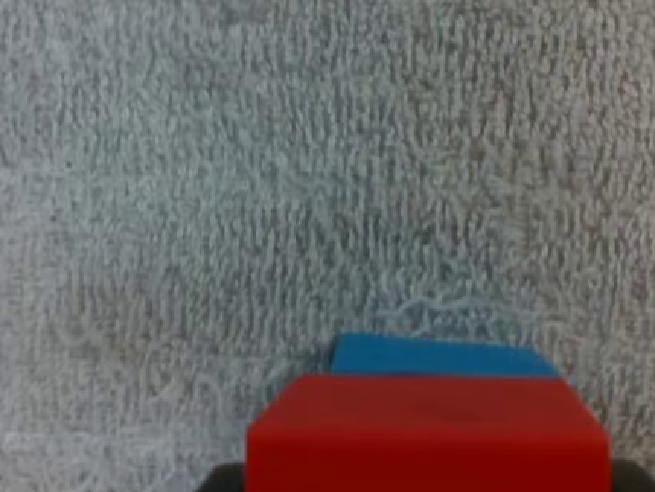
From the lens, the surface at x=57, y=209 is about 18.2 cm away.
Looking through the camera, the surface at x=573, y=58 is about 17.5 cm away.
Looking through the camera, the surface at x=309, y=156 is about 17.9 cm away.
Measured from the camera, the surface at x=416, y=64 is 17.6 cm away.
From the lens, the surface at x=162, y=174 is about 18.1 cm away.
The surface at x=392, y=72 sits 17.7 cm from the camera.
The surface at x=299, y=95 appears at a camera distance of 17.8 cm.
